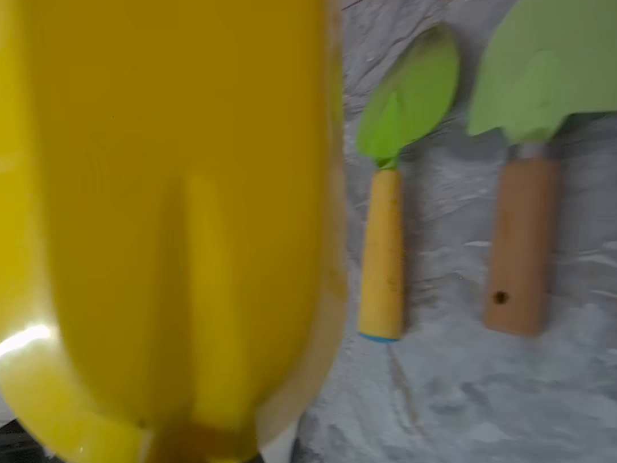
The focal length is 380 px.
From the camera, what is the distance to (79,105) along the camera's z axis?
1.67 inches

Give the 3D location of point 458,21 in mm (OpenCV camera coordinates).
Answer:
(92, -130, 289)

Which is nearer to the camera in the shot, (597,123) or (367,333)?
(597,123)

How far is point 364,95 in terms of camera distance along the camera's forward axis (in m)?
0.337

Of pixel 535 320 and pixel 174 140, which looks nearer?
pixel 174 140

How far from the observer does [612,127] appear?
0.734 feet

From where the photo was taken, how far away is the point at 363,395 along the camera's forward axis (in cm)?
28.6

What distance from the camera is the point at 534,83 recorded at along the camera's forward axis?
234 millimetres

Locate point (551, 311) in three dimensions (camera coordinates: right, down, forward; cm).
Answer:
(10.9, 3.5, 22.5)

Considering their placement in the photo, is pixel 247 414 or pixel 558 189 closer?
pixel 247 414

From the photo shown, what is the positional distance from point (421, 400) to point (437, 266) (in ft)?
0.247

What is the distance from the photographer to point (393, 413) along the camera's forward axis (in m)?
0.270

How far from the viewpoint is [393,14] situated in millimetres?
329

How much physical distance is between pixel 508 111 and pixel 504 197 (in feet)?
0.149

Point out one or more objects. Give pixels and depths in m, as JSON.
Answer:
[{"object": "yellow shovel", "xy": [141, 151], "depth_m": 0.046}]

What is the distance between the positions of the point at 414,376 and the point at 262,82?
24.5 centimetres

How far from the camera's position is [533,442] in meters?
0.221

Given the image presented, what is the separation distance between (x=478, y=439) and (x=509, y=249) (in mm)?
94
